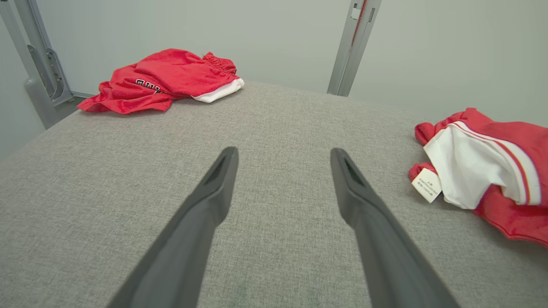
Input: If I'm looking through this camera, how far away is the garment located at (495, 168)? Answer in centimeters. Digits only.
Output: 21.0
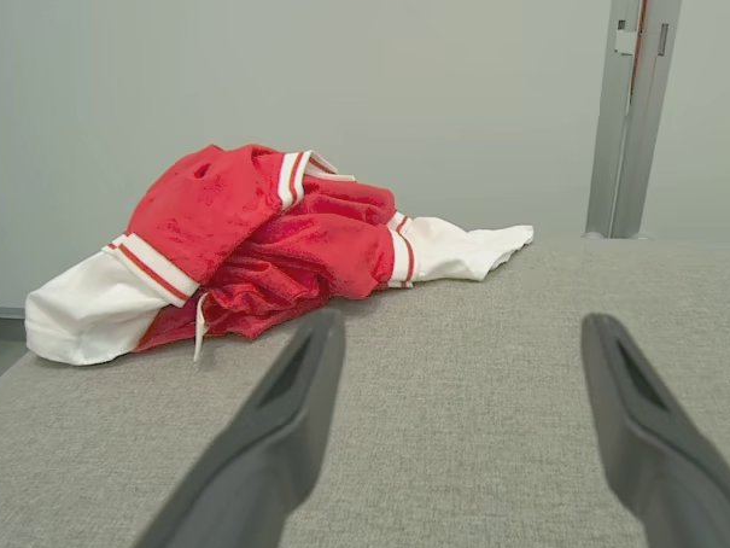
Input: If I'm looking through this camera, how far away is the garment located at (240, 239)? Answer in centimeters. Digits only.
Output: 33.8
